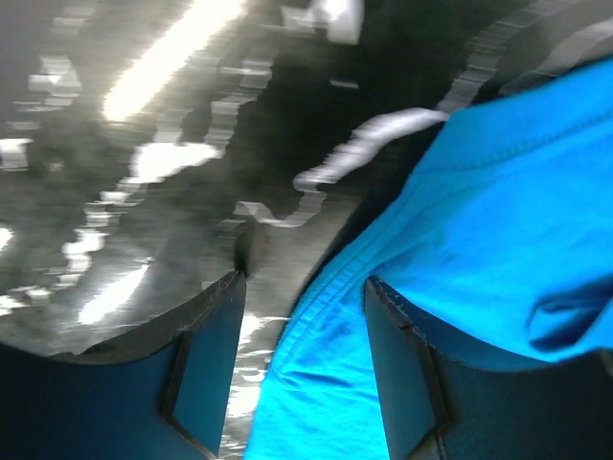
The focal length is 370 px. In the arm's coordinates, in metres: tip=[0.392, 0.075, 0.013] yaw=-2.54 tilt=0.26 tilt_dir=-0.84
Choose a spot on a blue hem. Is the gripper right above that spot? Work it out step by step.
Blue hem: pixel (316, 316)
Where the gripper would land: (303, 274)
Gap right in the picture ≈ 0.006 m
Gap up in the picture ≈ -0.018 m
Picture right, in the arm's axes = (cos(yaw), sin(yaw)) = (cos(-2.54), sin(-2.54)) = (-0.824, -0.566)
Picture up, in the arm's axes = (-sin(yaw), cos(yaw)) = (0.566, -0.824)
Move = gap right × picture right + gap up × picture up = 0.006 × (-0.824, -0.566) + (-0.018) × (0.566, -0.824) = (-0.015, 0.011) m
Target = tip + move = (0.392, 0.075) + (-0.015, 0.011) = (0.377, 0.086) m
Length of the move = √((-0.015)² + 0.011²) = 0.019 m
Lined up (within 0.02 m)? 0.019 < 0.02, so yes
